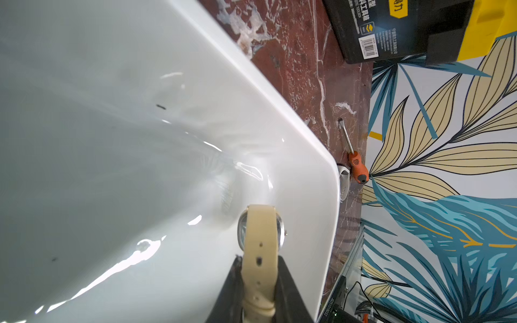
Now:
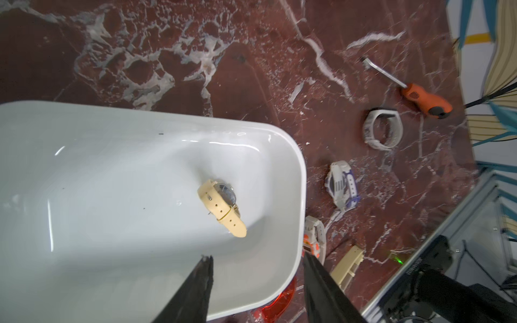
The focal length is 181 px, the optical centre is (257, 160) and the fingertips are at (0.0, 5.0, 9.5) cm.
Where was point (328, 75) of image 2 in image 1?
[323, 122]
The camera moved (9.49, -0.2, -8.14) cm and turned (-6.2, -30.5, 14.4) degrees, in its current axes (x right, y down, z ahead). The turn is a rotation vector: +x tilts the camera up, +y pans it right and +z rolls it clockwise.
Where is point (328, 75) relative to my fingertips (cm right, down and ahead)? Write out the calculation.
Match in image 1: (323, 122)
Lens distortion: small
Corrected for the turn = (323, 122) rotated by (6.2, 30.5, -14.4) degrees = (458, 38)
Shift in x = 458 - 328 = 130 px
Pixels from centre = 458 - 257 = 201 px
Depth = (focal length * move right - pixels from centre * move ahead) / shift = (181 * 9.49 - 201 * (-8.14)) / 130 = (1717.69 - (-1636.14)) / 130 = 3353.83 / 130 = 25.8 cm
Right of the camera ≈ 10.1 cm
Down from the camera ≈ -11.4 cm
From the fingertips = (right, down, depth) - fingertips = (10.1, -11.4, 25.8) - (0.0, 5.0, 9.5) = (10.1, -16.4, 16.3) cm
Between the fingers? no
